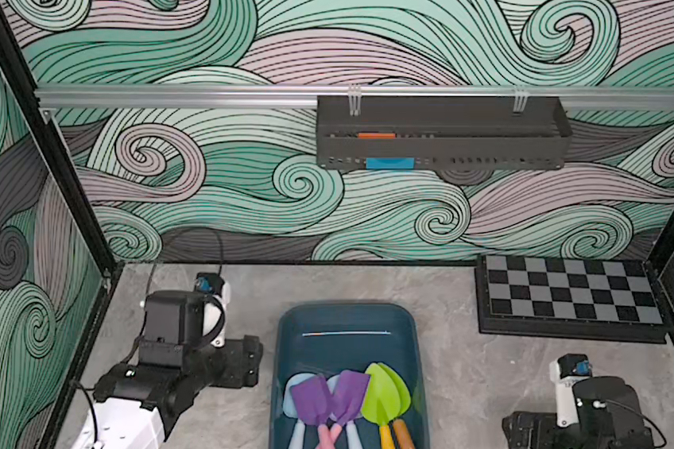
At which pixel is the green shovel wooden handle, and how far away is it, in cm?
(400, 384), 102.2 cm
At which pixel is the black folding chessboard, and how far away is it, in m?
(598, 297), 1.125 m
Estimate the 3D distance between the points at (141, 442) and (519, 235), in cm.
92.8
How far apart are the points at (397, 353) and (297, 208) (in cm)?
35.9
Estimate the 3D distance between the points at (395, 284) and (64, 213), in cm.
66.4
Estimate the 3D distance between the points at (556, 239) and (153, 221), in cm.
85.1
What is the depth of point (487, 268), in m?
1.181
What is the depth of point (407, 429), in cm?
95.6
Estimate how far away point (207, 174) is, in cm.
111.7
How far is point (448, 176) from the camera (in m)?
1.126
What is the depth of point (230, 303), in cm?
76.8
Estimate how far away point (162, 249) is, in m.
1.255
